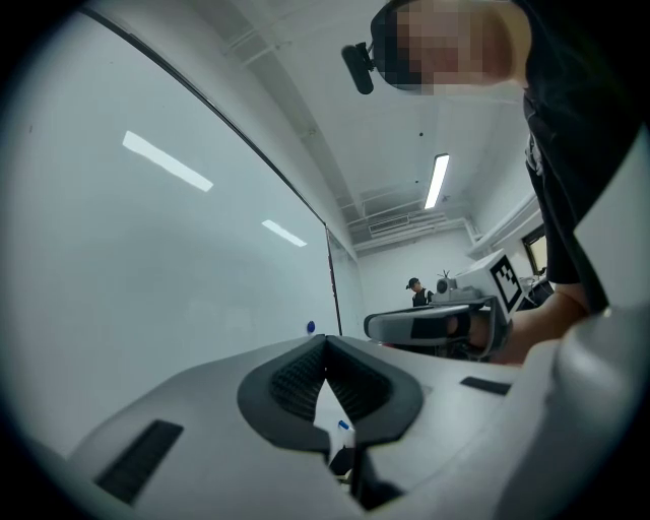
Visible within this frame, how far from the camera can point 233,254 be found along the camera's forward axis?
222mm

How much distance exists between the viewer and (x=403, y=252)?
153.48 inches

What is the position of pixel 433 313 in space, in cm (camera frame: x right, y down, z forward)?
(9.9, 4.9, 11.9)

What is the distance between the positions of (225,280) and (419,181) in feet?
12.26

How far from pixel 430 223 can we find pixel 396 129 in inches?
96.54

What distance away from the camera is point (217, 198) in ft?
0.69

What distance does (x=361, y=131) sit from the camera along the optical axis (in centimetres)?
177.5

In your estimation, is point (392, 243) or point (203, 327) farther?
point (392, 243)

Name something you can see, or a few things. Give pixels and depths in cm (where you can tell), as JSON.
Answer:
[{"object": "magnet", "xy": [309, 325], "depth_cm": 37.5}, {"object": "person", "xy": [416, 293]}]

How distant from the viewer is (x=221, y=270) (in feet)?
0.65

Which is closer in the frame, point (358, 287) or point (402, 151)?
point (402, 151)

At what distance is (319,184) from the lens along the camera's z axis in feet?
7.33

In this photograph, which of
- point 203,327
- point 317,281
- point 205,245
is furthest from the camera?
point 317,281

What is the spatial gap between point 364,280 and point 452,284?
3963 millimetres

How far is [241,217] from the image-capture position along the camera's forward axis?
252 mm

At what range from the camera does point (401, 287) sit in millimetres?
3592

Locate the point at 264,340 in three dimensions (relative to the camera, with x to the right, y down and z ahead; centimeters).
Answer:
(-10.4, 13.9, 23.4)

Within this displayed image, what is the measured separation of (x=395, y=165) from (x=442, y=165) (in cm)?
91.6
